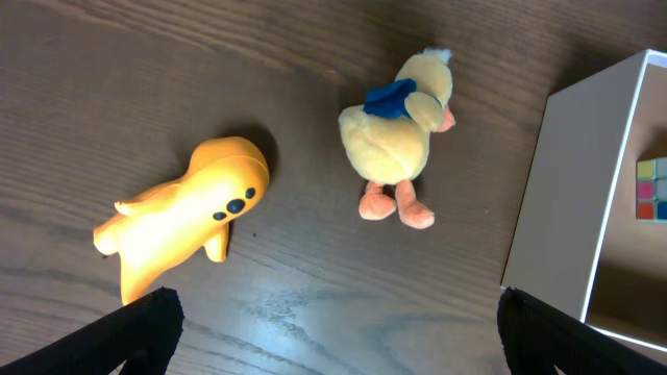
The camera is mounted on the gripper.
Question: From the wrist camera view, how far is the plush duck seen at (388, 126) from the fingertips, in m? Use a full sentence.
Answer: The separation between the fingertips and the plush duck seen at (388, 126) measures 0.181 m.

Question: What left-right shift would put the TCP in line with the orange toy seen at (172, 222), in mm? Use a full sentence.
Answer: Taken left-right from the claw, the orange toy seen at (172, 222) is located 118 mm left.

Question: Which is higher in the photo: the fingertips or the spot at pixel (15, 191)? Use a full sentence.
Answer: The spot at pixel (15, 191) is higher in the photo.

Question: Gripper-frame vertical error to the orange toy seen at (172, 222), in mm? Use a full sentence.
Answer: The up/down offset of the orange toy seen at (172, 222) from the tool axis, in the gripper frame, is 58 mm down.

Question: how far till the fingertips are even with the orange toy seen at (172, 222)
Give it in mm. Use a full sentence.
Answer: The forward offset of the orange toy seen at (172, 222) from the gripper's fingertips along the gripper's pointing direction is 137 mm.

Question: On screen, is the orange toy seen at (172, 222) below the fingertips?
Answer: No.

